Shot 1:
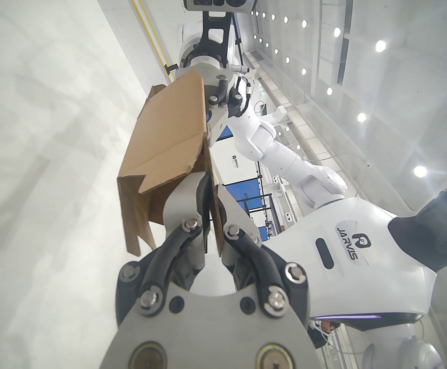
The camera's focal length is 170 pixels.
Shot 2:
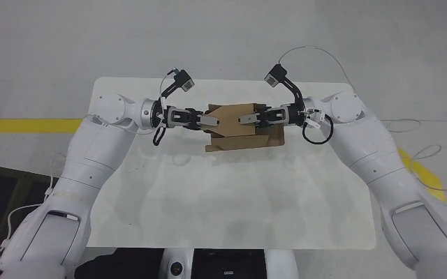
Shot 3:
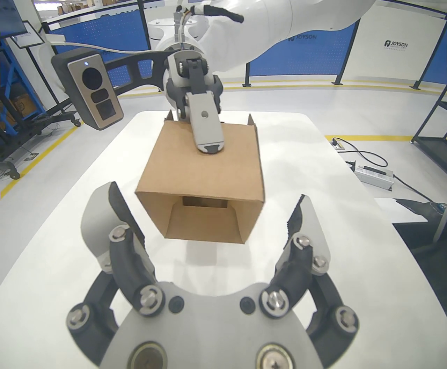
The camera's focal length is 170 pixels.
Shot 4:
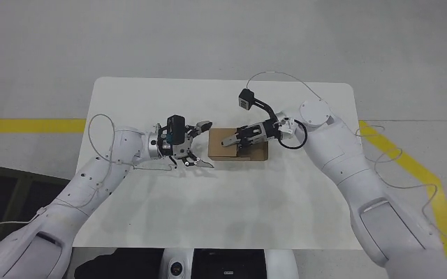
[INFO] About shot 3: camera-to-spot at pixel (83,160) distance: 149 centimeters
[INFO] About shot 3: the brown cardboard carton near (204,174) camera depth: 11 centimeters
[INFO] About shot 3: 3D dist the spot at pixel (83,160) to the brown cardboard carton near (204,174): 185 centimeters
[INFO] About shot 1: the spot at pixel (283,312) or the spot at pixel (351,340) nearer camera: the spot at pixel (283,312)
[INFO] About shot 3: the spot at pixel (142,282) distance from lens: 6 centimeters
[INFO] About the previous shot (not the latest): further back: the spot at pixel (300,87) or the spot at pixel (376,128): the spot at pixel (300,87)
